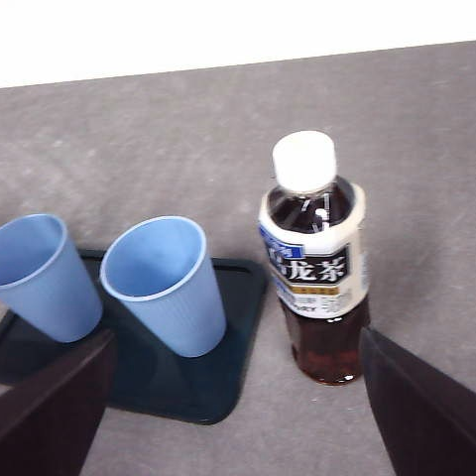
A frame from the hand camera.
> What's the planar correction from the current tool axis to the tray located at (x=210, y=392), in cm?
2.2cm to the left and 17.7cm down should do it.
> How far away from the fingertips is the cups located at (x=42, y=279), in cm?
Distance is 27.9cm.
> How far is the tray located at (x=210, y=392) from me, looking through this camera, in cm?
It's roughly 36.3cm from the lens.
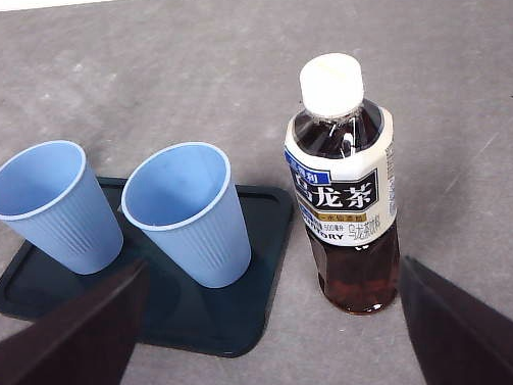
> How far away from the fingertips is the dark tea bottle located at (x=343, y=187), in cm?
Distance is 12.5cm.
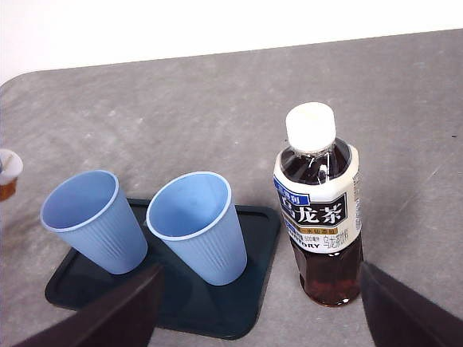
> How far away from the fingertips is the cups located at (x=91, y=222), in cm?
Distance is 27.7cm.
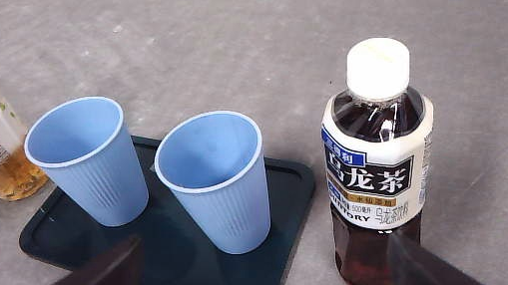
> How far away from the fingertips is the tray located at (x=276, y=271), in cm?
Distance is 25.9cm.
